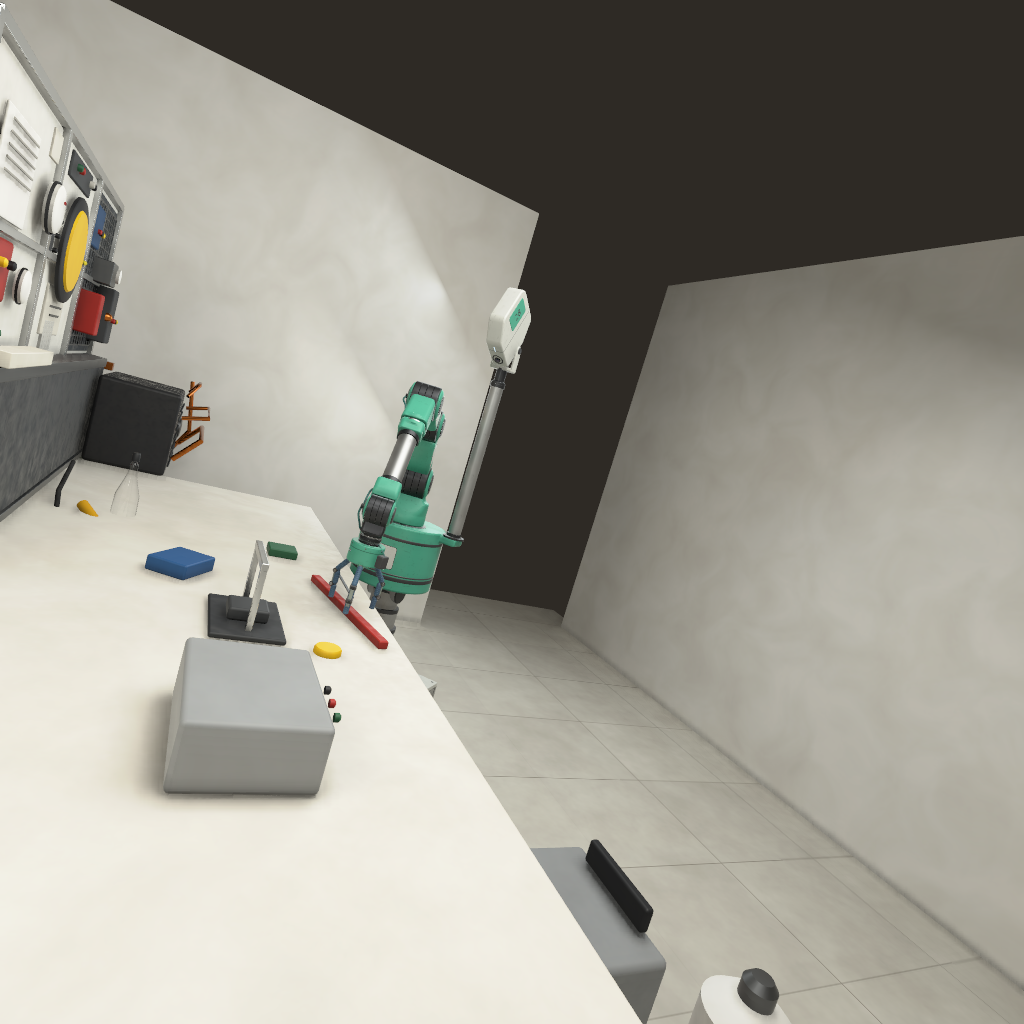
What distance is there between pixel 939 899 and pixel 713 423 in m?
3.00

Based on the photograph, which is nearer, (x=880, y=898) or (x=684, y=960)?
(x=684, y=960)

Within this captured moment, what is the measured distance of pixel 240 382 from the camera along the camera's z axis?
3.92 metres

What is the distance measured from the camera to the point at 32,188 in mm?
1748

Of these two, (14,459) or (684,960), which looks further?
(684,960)

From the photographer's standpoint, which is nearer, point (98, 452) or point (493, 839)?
point (493, 839)

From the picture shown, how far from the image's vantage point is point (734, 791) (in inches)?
138.51

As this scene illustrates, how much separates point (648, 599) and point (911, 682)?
6.526 ft

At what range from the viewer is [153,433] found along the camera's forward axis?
3.04 metres

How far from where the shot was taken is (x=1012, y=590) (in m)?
2.84

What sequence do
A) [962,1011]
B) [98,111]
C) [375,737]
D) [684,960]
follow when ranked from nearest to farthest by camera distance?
[375,737] < [684,960] < [962,1011] < [98,111]

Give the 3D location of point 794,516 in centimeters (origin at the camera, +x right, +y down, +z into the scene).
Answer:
(170.0, 2.7, 390.9)

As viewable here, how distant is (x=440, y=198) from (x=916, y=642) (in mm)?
3718

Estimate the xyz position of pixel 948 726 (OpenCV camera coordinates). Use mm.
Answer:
(1978, 972, 2944)

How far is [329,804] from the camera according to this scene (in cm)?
104.5

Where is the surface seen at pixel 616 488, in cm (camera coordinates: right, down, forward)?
(89.3, -20.1, 554.9)

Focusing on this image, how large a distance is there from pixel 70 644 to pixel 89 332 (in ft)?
6.17

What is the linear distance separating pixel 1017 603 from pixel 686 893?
1883 mm

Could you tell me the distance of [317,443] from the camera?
417.9 cm

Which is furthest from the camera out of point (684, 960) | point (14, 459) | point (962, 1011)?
point (962, 1011)

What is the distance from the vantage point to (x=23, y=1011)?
0.61m

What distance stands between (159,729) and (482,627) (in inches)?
159.55

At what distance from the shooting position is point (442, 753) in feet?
4.30
